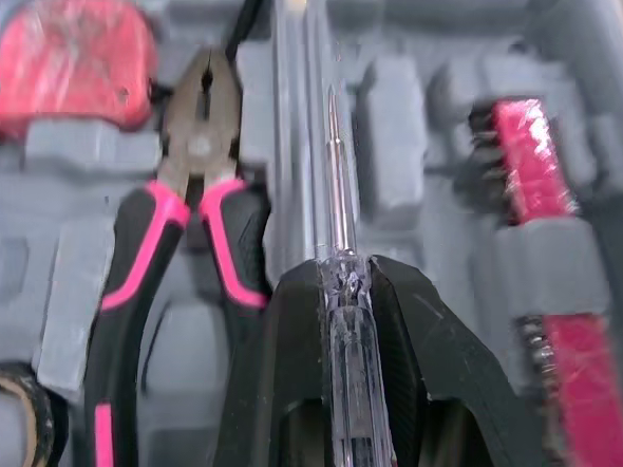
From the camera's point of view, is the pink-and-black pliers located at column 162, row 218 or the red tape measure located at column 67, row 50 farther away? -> red tape measure
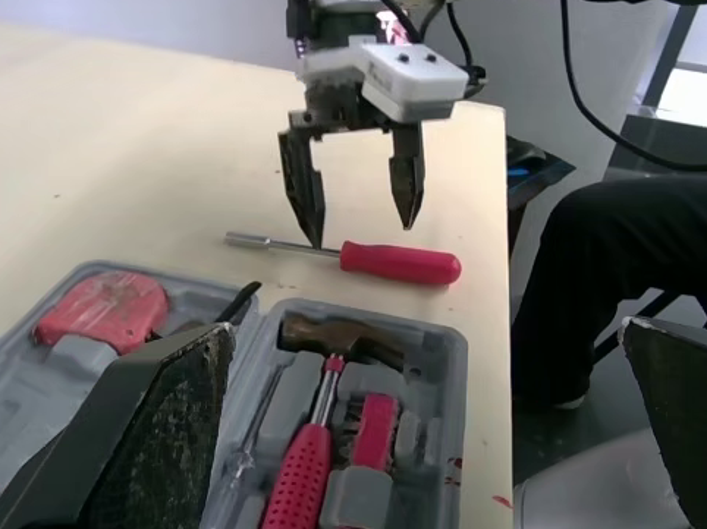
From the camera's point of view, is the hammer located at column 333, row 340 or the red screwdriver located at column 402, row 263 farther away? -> red screwdriver
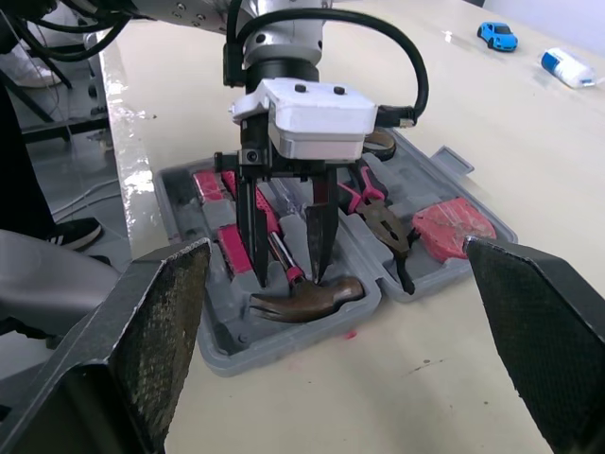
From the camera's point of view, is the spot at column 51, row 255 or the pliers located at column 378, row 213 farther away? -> spot at column 51, row 255
